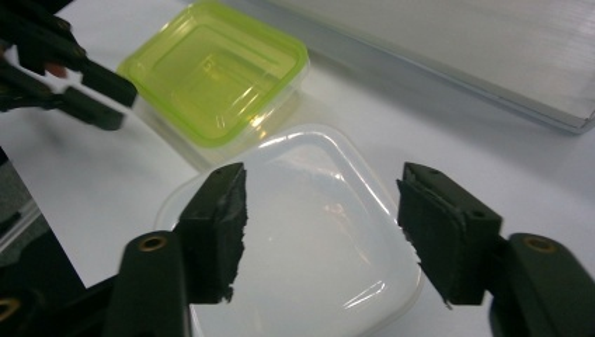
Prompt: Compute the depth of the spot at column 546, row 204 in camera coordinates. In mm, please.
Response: That's 190 mm.

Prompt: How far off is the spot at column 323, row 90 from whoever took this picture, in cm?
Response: The camera is 27.0 cm from the spot at column 323, row 90.

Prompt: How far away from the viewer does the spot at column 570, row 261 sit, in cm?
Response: I'd say 5.9 cm.

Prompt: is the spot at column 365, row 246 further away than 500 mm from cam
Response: no

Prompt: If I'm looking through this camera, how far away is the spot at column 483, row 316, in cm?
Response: About 17.3 cm from the camera.

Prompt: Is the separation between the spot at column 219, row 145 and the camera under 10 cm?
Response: no

